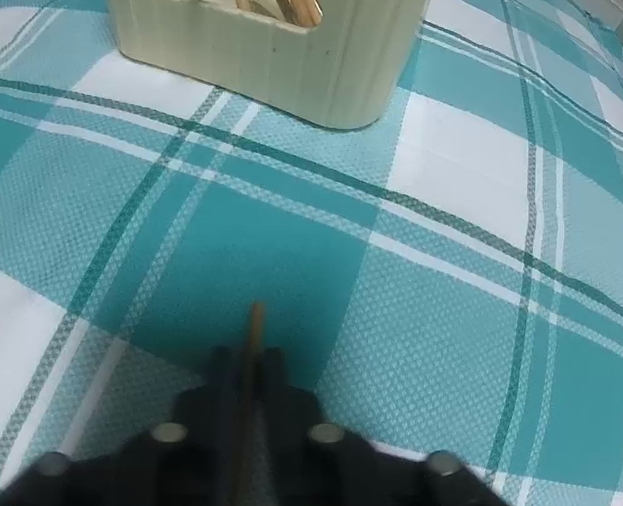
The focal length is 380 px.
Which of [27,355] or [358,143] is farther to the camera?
[358,143]

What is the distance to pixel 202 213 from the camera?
0.463 ft

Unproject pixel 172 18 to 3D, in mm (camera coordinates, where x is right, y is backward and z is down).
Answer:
(-58, -141, -107)

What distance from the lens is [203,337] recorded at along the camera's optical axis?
12.2cm

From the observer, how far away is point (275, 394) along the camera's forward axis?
9.5 centimetres

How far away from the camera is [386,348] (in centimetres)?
13.2

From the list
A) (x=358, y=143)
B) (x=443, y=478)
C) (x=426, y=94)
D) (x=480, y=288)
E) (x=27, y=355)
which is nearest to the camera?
(x=443, y=478)

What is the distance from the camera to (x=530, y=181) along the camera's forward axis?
182 mm

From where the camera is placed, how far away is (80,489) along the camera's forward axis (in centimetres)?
5.8

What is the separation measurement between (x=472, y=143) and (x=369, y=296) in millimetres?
107

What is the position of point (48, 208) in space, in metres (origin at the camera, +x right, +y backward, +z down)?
(-0.107, -0.130, -0.019)

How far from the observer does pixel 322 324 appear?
13.2 centimetres

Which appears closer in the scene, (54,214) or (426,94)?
(54,214)

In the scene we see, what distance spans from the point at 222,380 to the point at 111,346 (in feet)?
0.157

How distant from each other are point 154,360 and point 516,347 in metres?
0.141

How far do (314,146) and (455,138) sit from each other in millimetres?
77

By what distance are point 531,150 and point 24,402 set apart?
0.893ft

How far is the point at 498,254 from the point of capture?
6.22 inches

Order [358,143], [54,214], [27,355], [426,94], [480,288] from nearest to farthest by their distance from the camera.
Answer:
1. [27,355]
2. [54,214]
3. [480,288]
4. [358,143]
5. [426,94]

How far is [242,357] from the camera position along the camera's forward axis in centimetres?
12.2

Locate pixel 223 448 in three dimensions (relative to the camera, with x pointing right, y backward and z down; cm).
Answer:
(-1.8, -7.4, 4.3)

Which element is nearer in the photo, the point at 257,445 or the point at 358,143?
the point at 257,445

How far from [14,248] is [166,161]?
0.074 metres
